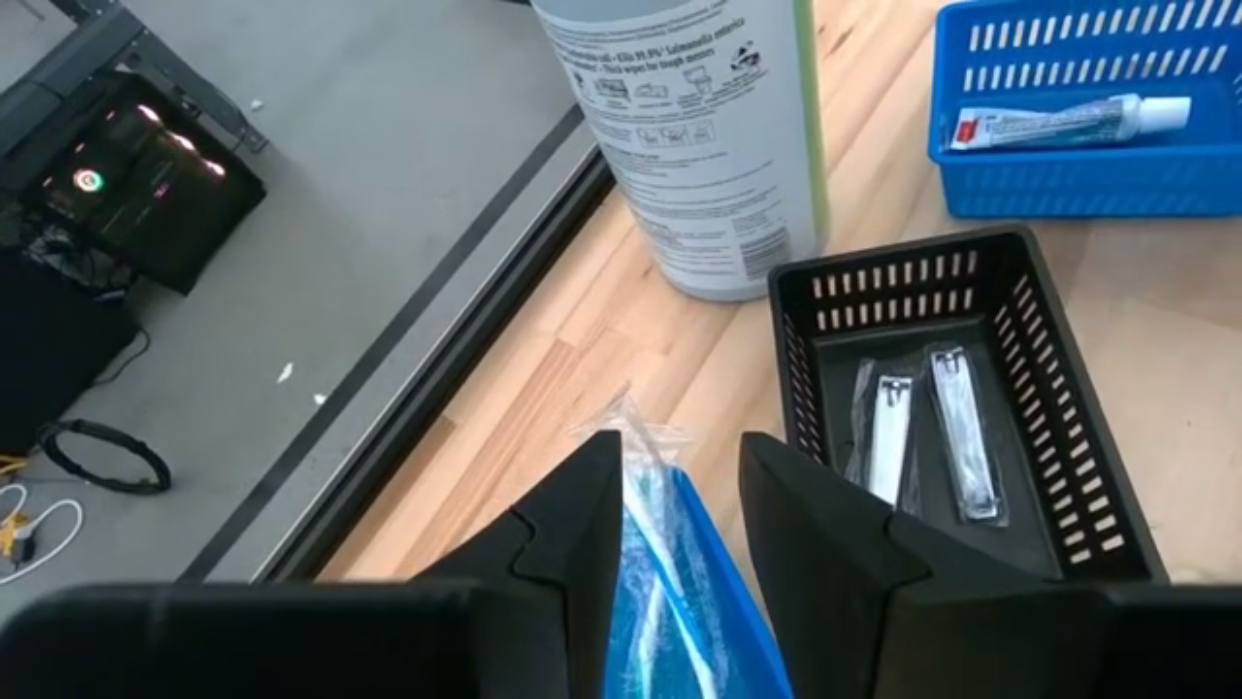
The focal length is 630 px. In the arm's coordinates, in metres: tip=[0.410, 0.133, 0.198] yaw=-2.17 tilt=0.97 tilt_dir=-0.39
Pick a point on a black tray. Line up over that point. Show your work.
Black tray: at (889, 299)
Where the gripper would land: (790, 648)
Error right in the image ~ 0.072 m
Error up in the image ~ 0.146 m
Image right, in the arm's axes = (cos(yaw), sin(yaw)) = (cos(-2.17), sin(-2.17)) = (-0.564, -0.826)
Image up, in the arm's axes = (-sin(yaw), cos(yaw)) = (0.826, -0.564)
Move = error right * image right + error up * image up = 0.072 * (-0.564, -0.826) + 0.146 * (0.826, -0.564) = (0.080, -0.142) m
Goal = tip + move = (0.410, 0.133) + (0.080, -0.142) = (0.490, -0.009) m
Length of the move = sqrt(0.080**2 + (-0.142)**2) = 0.163 m
Lined up already (within 0.02 m)? 0.163 >= 0.02, so no
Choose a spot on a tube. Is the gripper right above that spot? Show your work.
Tube: at (1101, 123)
Where the gripper would land: (790, 648)
Error right in the image ~ 0.192 m
Error up in the image ~ 0.227 m
Image right, in the arm's axes = (cos(yaw), sin(yaw)) = (cos(-2.17), sin(-2.17)) = (-0.564, -0.826)
Image up, in the arm's axes = (-sin(yaw), cos(yaw)) = (0.826, -0.564)
Move = error right * image right + error up * image up = 0.192 * (-0.564, -0.826) + 0.227 * (0.826, -0.564) = (0.079, -0.287) m
Goal = tip + move = (0.410, 0.133) + (0.079, -0.287) = (0.489, -0.154) m
Length of the move = sqrt(0.079**2 + (-0.287)**2) = 0.298 m
Lined up (within 0.02 m)? 0.298 >= 0.02, so no
